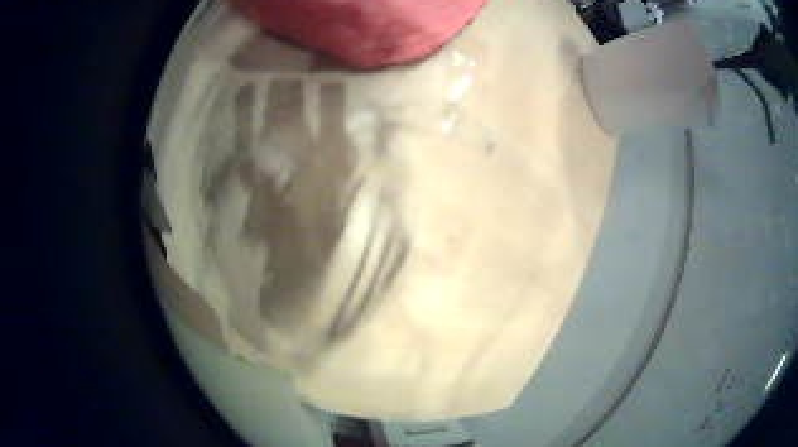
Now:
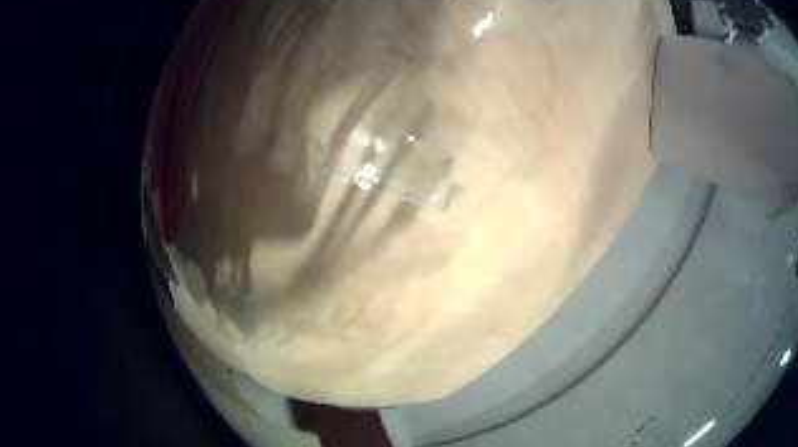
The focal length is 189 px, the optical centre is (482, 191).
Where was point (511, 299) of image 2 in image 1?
[538, 236]
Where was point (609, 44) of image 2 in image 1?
[542, 75]
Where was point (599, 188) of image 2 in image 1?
[568, 153]
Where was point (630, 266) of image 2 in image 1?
[645, 247]
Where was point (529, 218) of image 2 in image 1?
[528, 166]
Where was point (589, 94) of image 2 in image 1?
[538, 102]
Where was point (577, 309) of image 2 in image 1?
[612, 305]
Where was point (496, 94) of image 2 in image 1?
[497, 107]
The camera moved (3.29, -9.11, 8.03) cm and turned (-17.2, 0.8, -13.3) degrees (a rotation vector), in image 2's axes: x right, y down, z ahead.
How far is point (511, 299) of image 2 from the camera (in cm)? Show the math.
In image 1: (538, 236)
Lens distortion: too large to triangulate
Depth ≈ 14.8 cm
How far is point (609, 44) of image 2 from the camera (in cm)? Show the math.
In image 1: (542, 75)
Lens distortion: too large to triangulate
Depth ≈ 8.7 cm
